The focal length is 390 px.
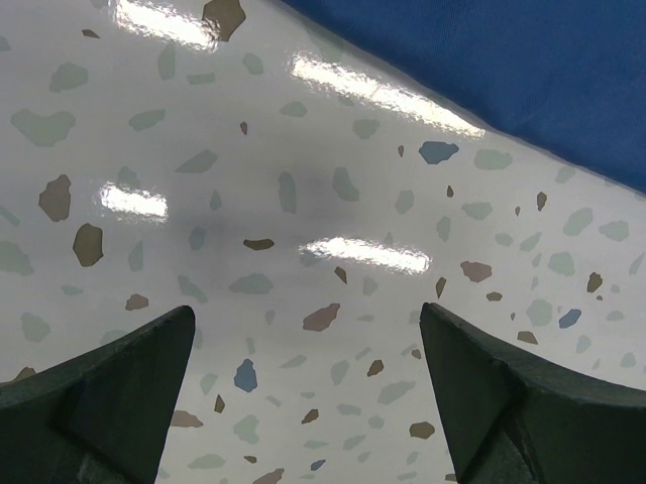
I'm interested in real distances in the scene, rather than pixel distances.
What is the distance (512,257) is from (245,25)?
177 millimetres

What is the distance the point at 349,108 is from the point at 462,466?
5.56 inches

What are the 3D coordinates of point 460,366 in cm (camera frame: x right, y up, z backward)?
(3.6, -3.3, -10.7)

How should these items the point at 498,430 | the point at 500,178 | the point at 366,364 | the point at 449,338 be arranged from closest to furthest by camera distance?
the point at 498,430
the point at 449,338
the point at 500,178
the point at 366,364

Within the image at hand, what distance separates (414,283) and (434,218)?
37mm

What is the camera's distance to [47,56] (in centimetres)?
14.6

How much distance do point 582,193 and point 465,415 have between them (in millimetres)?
166

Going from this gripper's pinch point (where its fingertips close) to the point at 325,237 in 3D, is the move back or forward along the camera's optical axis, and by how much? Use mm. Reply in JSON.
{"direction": "forward", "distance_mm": 45}

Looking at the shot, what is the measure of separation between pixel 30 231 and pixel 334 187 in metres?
0.134

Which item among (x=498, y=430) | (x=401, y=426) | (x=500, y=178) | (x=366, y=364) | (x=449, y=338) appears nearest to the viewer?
(x=498, y=430)

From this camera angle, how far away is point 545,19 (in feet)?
0.534

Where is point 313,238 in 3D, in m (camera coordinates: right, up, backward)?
(-0.008, 0.003, -0.193)

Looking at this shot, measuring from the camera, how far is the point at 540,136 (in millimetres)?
182

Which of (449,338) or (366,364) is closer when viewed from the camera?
(449,338)

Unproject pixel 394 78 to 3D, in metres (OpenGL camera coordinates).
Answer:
(0.028, 0.074, -0.173)

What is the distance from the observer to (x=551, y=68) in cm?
17.1

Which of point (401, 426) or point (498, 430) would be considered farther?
point (401, 426)

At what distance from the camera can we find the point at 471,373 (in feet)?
0.326

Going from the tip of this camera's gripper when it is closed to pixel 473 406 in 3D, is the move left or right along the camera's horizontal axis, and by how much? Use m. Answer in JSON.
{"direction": "right", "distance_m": 0.044}

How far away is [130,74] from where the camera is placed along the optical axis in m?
0.153

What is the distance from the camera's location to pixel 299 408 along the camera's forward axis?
22.9 cm

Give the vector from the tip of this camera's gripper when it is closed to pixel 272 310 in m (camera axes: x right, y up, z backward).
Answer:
(-0.021, -0.009, -0.054)

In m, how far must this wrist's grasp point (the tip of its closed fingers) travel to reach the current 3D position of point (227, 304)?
0.065

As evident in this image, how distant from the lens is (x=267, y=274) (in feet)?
0.640

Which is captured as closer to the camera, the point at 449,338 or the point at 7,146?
the point at 449,338

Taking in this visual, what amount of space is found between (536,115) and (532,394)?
147 mm

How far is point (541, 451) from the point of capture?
69 mm
